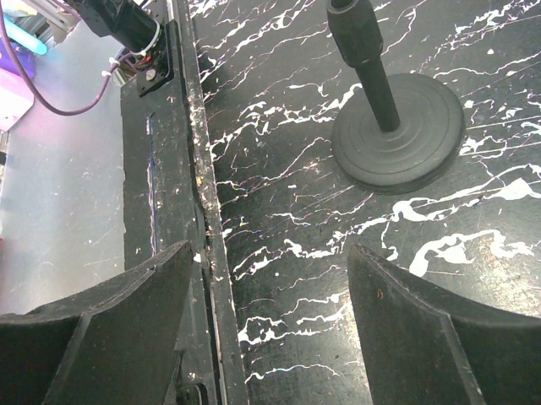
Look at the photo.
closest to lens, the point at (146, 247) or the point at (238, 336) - The point at (238, 336)
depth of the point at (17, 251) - 0.575 m
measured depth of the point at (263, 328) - 0.302 m
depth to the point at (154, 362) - 0.101 m
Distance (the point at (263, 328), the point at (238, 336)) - 0.028 m
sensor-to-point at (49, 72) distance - 0.737 m
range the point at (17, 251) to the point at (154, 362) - 0.627 m
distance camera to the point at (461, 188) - 0.253 m
